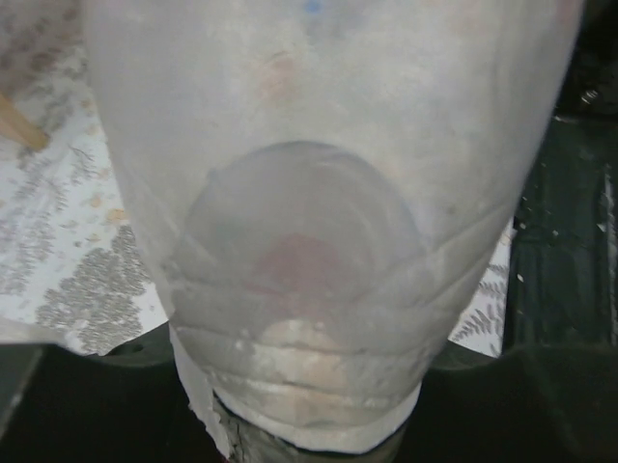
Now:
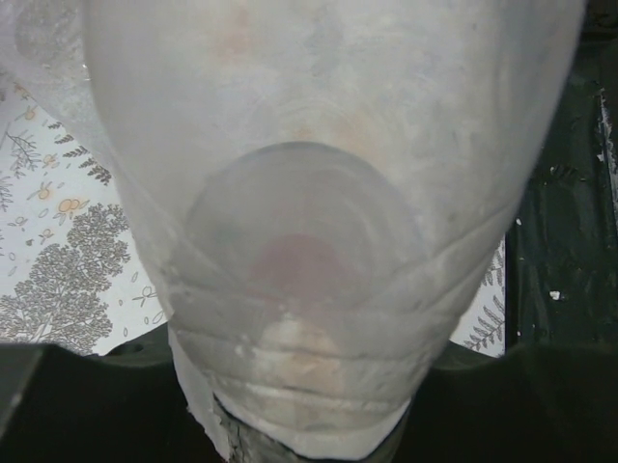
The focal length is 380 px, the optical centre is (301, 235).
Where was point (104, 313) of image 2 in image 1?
[136, 315]
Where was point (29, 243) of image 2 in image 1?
[77, 245]
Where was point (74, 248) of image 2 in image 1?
[116, 254]
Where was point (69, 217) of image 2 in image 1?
[114, 226]
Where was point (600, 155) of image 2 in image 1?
[601, 226]
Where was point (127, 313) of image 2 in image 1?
[157, 318]
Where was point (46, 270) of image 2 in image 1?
[89, 271]
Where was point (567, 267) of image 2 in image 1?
[561, 326]
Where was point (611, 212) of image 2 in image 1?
[607, 280]
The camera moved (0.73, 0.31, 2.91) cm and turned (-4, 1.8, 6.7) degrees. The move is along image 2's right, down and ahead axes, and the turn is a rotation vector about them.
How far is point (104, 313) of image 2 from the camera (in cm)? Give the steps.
Match in image 1: (136, 315)
Lens distortion: small
With the camera's turn undone = (136, 315) rotated by (4, -1.8, -6.7) degrees = (133, 308)
Shift in x = 133 - 104 = 29 px
Pixels from centre = 133 - 301 = -168 px
Depth = (focal length * move right - pixels from centre * move ahead) / shift = (380 * 0.73 - (-168) * 2.91) / 29 = (277.4 - (-488.88)) / 29 = 766.28 / 29 = 26.4 cm
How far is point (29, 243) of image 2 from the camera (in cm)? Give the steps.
Match in image 1: (77, 245)
Lens distortion: small
With the camera's turn undone = (77, 245) rotated by (4, -1.8, -6.7) degrees = (62, 246)
Shift in x = 62 - 29 = 33 px
Pixels from centre = 62 - 301 = -239 px
Depth = (focal length * move right - pixels from centre * move ahead) / shift = (380 * 0.73 - (-239) * 2.91) / 33 = (277.4 - (-695.49)) / 33 = 972.89 / 33 = 29.5 cm
